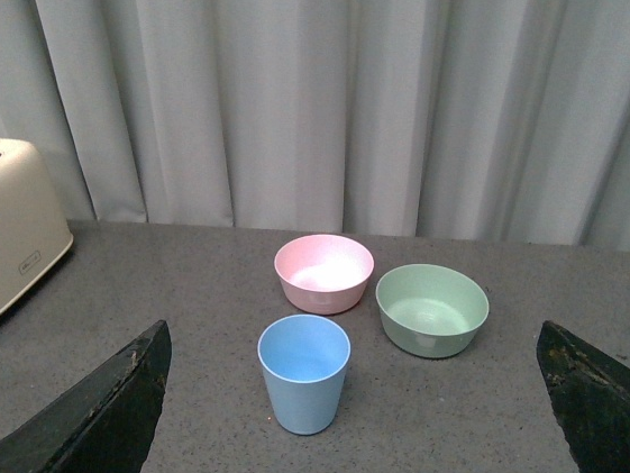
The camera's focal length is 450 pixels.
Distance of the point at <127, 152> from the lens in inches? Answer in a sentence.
The image puts the point at <127, 152> at a depth of 25.3 inches.
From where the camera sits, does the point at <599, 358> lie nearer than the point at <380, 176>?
Yes
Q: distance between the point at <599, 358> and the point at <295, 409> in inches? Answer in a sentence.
The estimated distance from the point at <295, 409> to the point at <599, 358> is 12.2 inches.
